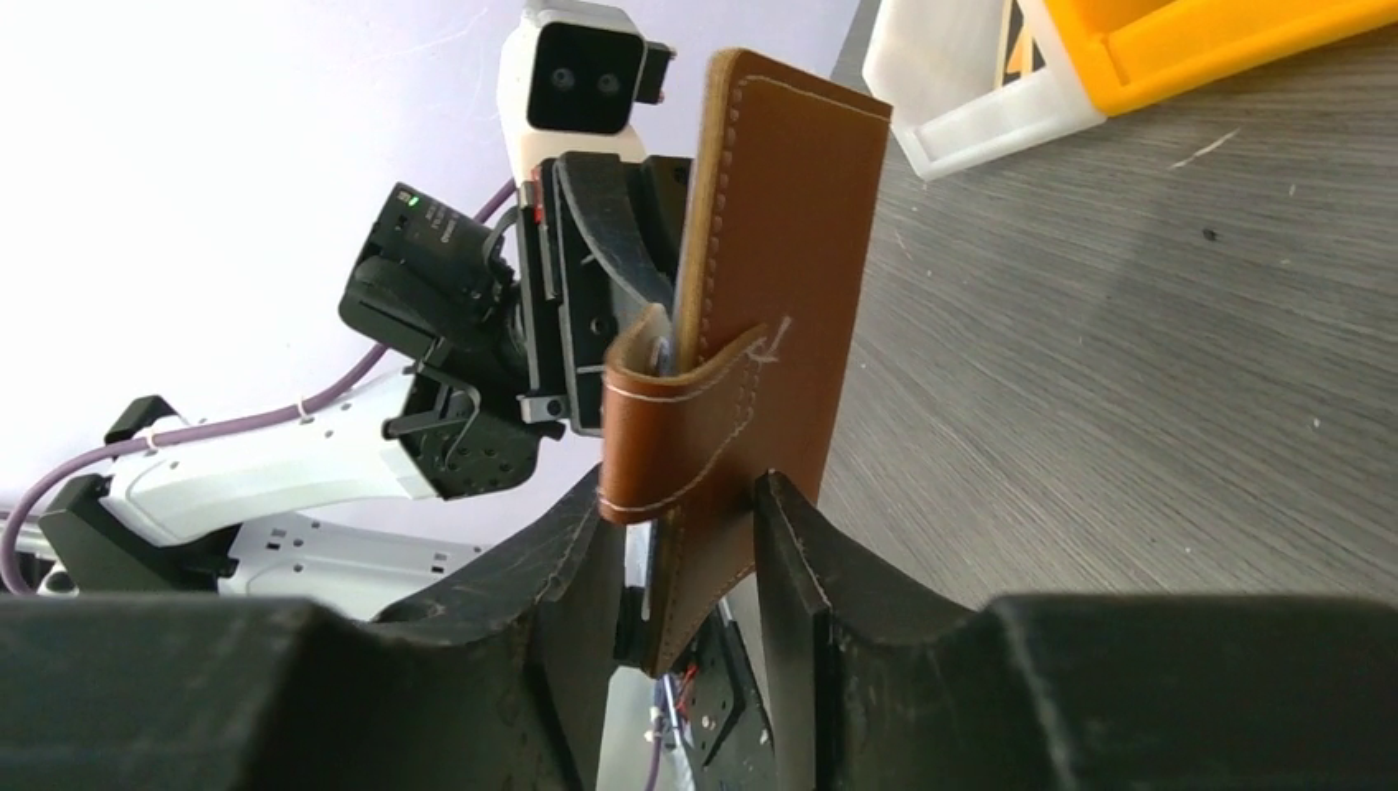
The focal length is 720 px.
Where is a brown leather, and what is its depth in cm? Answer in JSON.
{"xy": [706, 427], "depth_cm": 11.7}
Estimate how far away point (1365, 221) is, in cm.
20.5
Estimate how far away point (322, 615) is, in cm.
3.5
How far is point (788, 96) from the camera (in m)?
0.112
